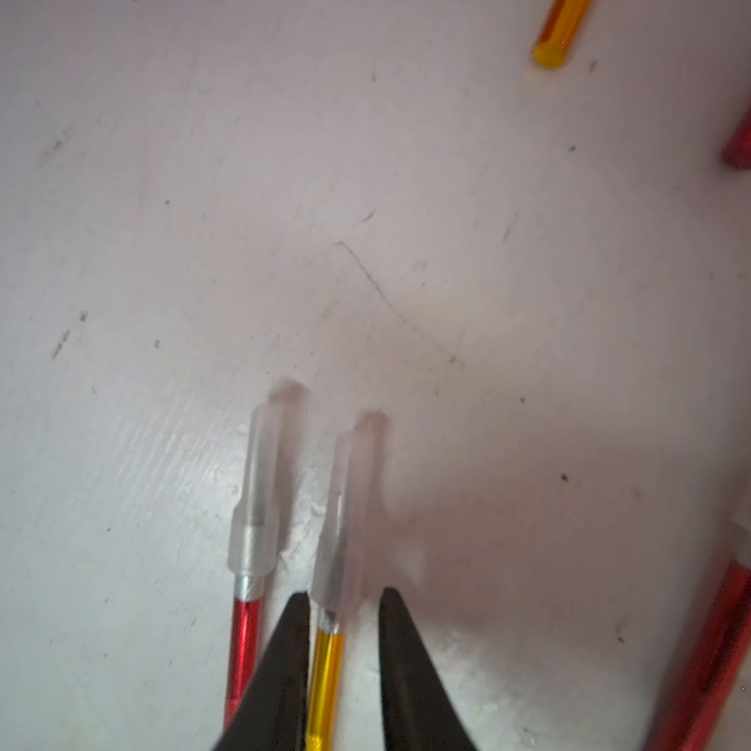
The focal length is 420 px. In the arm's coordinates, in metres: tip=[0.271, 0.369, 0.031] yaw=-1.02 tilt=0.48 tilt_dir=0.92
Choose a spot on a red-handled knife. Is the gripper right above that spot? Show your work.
Red-handled knife: at (244, 643)
Going straight down, the gripper lands at: (360, 581)
Gap right in the image: about -0.032 m
Gap up in the image: about -0.017 m
Image right, in the arm's axes = (cos(yaw), sin(yaw)) = (cos(-1.02), sin(-1.02)) = (0.523, -0.852)
Image up, in the arm's axes = (-sin(yaw), cos(yaw)) = (0.852, 0.523)
Move = gap right * image right + gap up * image up = -0.032 * (0.523, -0.852) + (-0.017) * (0.852, 0.523) = (-0.031, 0.018) m
Goal = tip + move = (0.271, 0.369) + (-0.031, 0.018) = (0.240, 0.387) m
Distance to move = sqrt((-0.031)^2 + 0.018^2) = 0.036 m
Lined up (within 0.02 m)? 0.036 >= 0.02, so no
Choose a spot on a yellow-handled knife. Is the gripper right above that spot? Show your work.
Yellow-handled knife: at (325, 664)
Going straight down, the gripper lands at: (360, 581)
Gap right in the image: about -0.009 m
Gap up in the image: about -0.020 m
Image right, in the arm's axes = (cos(yaw), sin(yaw)) = (cos(-1.02), sin(-1.02)) = (0.523, -0.852)
Image up, in the arm's axes = (-sin(yaw), cos(yaw)) = (0.852, 0.523)
Move = gap right * image right + gap up * image up = -0.009 * (0.523, -0.852) + (-0.020) * (0.852, 0.523) = (-0.022, -0.003) m
Goal = tip + move = (0.271, 0.369) + (-0.022, -0.003) = (0.249, 0.366) m
Distance to move = sqrt((-0.022)^2 + (-0.003)^2) = 0.022 m
Lined up (within 0.02 m)? 0.022 >= 0.02, so no
